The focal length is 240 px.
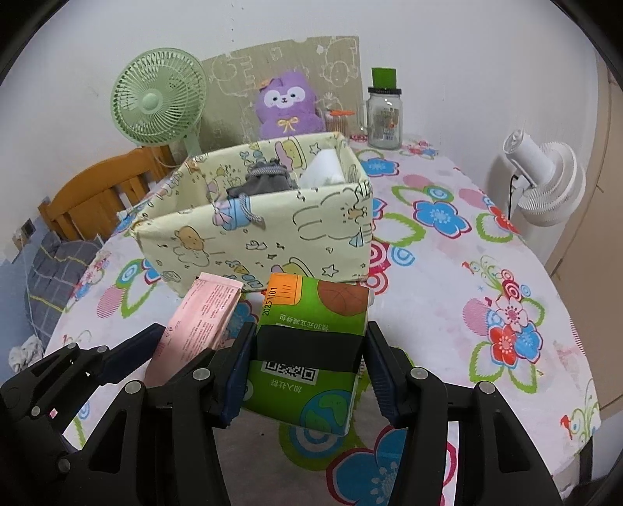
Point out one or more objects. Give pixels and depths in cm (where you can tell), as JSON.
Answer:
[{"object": "white fan", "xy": [545, 175]}, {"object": "floral tablecloth", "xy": [447, 272], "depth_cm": 21.2}, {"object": "green lid", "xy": [384, 78], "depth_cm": 35.4}, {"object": "green tissue pack", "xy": [307, 350], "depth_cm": 9.9}]

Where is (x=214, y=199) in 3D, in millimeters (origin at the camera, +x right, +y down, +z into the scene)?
(-131, -92, 302)

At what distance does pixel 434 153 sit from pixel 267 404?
55.3 cm

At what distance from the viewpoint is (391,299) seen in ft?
0.66

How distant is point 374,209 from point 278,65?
1.537 feet

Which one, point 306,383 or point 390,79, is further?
point 390,79

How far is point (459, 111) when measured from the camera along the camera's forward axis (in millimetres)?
472

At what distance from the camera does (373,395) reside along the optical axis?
14.5 centimetres

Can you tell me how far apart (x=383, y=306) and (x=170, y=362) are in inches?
6.63

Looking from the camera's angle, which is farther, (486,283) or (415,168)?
(415,168)

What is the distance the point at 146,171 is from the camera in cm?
57.3

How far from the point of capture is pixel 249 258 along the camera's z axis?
0.18m

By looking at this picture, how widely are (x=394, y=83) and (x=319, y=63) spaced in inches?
8.00

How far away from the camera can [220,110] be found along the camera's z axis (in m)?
0.51

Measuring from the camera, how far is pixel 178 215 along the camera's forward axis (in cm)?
15.3

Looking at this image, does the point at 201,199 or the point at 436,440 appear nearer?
the point at 436,440

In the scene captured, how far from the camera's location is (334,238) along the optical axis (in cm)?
17.4

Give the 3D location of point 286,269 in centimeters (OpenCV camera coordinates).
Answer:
(-1.9, 0.3, 19.6)
